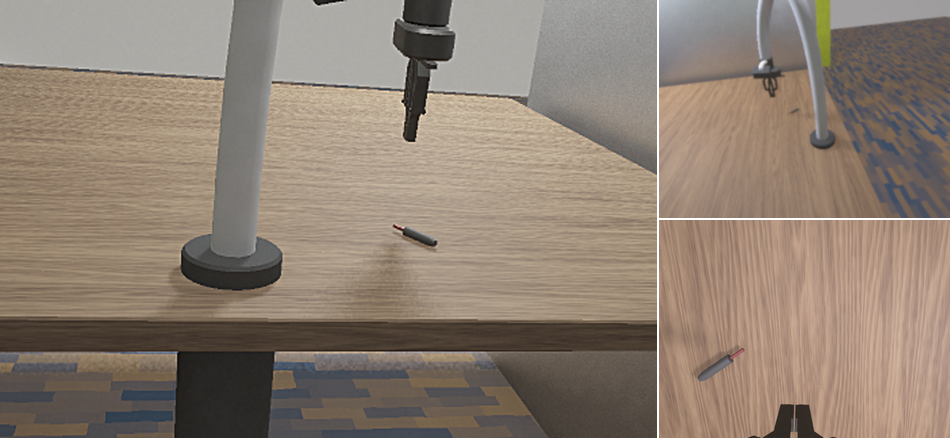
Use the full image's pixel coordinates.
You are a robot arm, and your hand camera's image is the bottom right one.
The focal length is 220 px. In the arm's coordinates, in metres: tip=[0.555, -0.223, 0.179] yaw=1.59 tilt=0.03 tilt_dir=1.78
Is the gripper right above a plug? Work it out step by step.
Plug: at (718, 366)
Spot straight below the gripper: (793, 362)
Gap right in the picture ~ -0.079 m
Gap up in the picture ~ -0.002 m
Picture right, in the arm's axes = (cos(yaw), sin(yaw)) = (cos(1.59), sin(1.59)) = (-0.019, 1.000)
Picture up, in the arm's axes = (-sin(yaw), cos(yaw)) = (-1.000, -0.019)
Move = gap right * picture right + gap up * picture up = -0.079 * (-0.019, 1.000) + (-0.002) * (-1.000, -0.019) = (0.004, -0.079) m
Goal = tip + move = (0.555, -0.223) + (0.004, -0.079) = (0.559, -0.302) m
Length of the move = sqrt(0.004**2 + (-0.079)**2) = 0.079 m
Lined up (within 0.02 m)? 0.079 >= 0.02, so no
